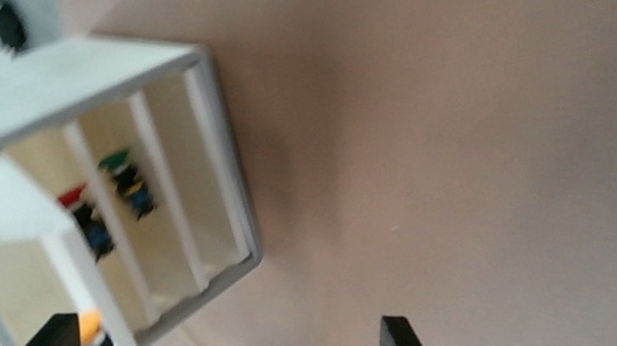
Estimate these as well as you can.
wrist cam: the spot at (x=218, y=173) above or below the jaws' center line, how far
Up 0.3 centimeters

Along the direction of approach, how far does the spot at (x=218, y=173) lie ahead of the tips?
~40.5 centimeters

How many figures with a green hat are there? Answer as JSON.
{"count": 1}

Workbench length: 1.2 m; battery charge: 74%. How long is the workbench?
The workbench is 1.2 m long.

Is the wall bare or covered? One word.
Bare

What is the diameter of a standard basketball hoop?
About 46 cm (18 inches)

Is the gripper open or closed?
The gripper is open.

